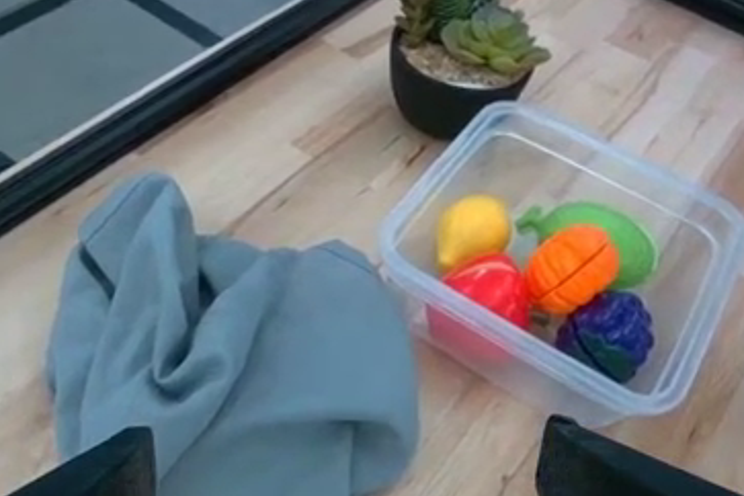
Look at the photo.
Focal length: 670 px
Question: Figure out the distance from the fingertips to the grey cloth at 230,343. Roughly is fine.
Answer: My estimate: 196 mm.

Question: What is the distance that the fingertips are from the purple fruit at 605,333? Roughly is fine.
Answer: Roughly 293 mm.

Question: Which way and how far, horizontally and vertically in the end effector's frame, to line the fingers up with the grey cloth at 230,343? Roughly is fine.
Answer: To line the gripper up with the grey cloth at 230,343 in its own frame, it should move 34 mm left and 51 mm down.

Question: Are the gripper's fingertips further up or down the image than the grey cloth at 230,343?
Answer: The gripper's fingertips are further down in the image.

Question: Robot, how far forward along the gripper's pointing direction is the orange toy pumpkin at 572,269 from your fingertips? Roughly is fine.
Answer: Roughly 254 mm ahead of the tips.

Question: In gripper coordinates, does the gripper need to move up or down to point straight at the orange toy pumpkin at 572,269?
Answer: Go down.

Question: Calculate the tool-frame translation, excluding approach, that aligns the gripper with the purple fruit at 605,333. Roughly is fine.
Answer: Move the gripper 162 mm right and 63 mm down.

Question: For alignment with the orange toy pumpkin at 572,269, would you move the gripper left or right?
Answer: Right, no doubt.

